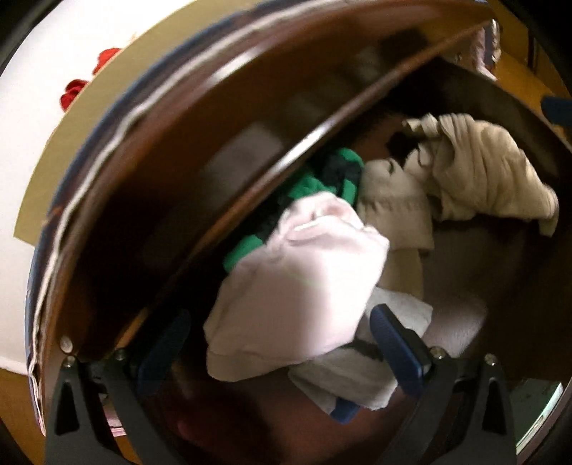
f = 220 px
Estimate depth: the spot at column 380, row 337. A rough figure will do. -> 10 centimetres
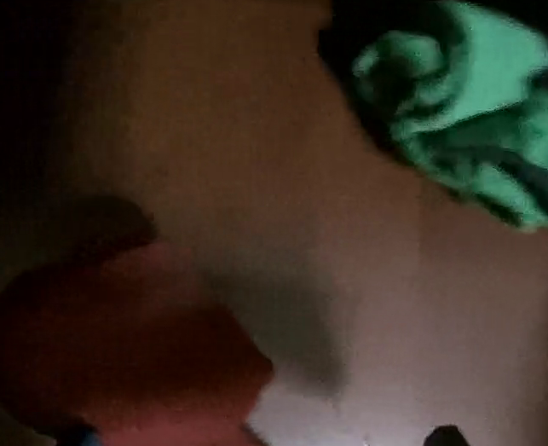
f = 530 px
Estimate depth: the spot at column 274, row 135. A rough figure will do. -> 17 centimetres
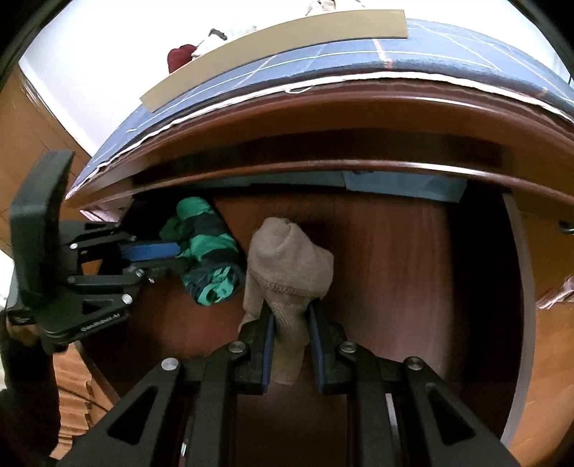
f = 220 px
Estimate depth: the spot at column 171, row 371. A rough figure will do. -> 6 centimetres
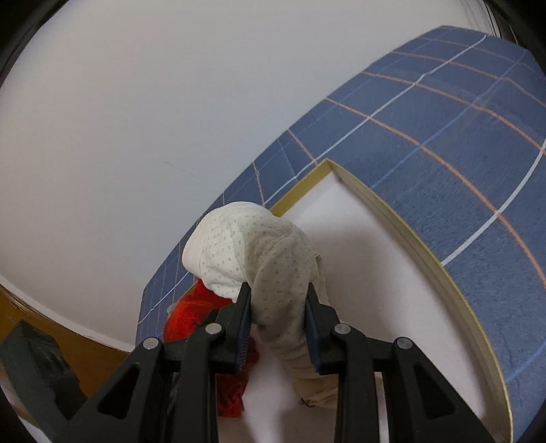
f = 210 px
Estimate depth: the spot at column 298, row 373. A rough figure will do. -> 11 centimetres
